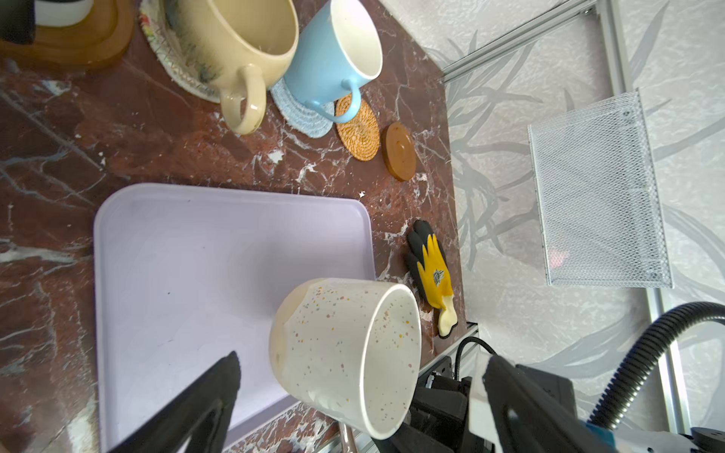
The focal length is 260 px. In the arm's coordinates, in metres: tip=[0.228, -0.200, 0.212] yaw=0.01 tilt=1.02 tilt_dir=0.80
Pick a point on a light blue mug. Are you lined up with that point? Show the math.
Light blue mug: at (338, 55)
Spot straight below the gripper: (185, 319)
Offset right in the image ≈ 0.080 m
Offset up in the image ≈ 0.239 m
Image right, in the arm's axes = (cos(yaw), sin(yaw)) = (cos(0.01), sin(0.01)) = (1.000, 0.010)
Image up, in the arm's axes = (-sin(yaw), cos(yaw)) = (-0.010, 1.000)
Move = offset right × image right + offset up × image up = 0.080 × (1.000, 0.010) + 0.239 × (-0.010, 1.000) = (0.078, 0.240) m
Target = tip + move = (0.228, -0.200) + (0.078, 0.240) = (0.306, 0.040) m
Distance to move = √(0.078² + 0.240²) = 0.252 m
Lined up (within 0.02 m)? 0.252 ≥ 0.02, so no
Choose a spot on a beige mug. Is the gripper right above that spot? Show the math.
Beige mug: at (225, 40)
Spot straight below the gripper: (185, 319)
Offset right in the image ≈ -0.018 m, after correcting for the viewing angle (in raw pixels, the point is right of the landing spot)
Offset up in the image ≈ 0.196 m
Image right, in the arm's axes = (cos(yaw), sin(yaw)) = (cos(0.01), sin(0.01)) = (1.000, 0.010)
Image up, in the arm's axes = (-sin(yaw), cos(yaw)) = (-0.010, 1.000)
Move = offset right × image right + offset up × image up = -0.018 × (1.000, 0.010) + 0.196 × (-0.010, 1.000) = (-0.020, 0.196) m
Target = tip + move = (0.228, -0.200) + (-0.020, 0.196) = (0.208, -0.004) m
Distance to move = √((-0.020)² + 0.196²) = 0.197 m
Lined up (within 0.02 m)? 0.197 ≥ 0.02, so no
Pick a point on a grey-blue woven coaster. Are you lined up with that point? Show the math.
Grey-blue woven coaster: at (303, 118)
Spot straight below the gripper: (185, 319)
Offset right in the image ≈ 0.110 m
Offset up in the image ≈ 0.228 m
Image right, in the arm's axes = (cos(yaw), sin(yaw)) = (cos(0.01), sin(0.01)) = (1.000, 0.010)
Image up, in the arm's axes = (-sin(yaw), cos(yaw)) = (-0.010, 1.000)
Move = offset right × image right + offset up × image up = 0.110 × (1.000, 0.010) + 0.228 × (-0.010, 1.000) = (0.108, 0.229) m
Target = tip + move = (0.228, -0.200) + (0.108, 0.229) = (0.336, 0.029) m
Distance to move = √(0.108² + 0.229²) = 0.253 m
Lined up (within 0.02 m)? 0.253 ≥ 0.02, so no
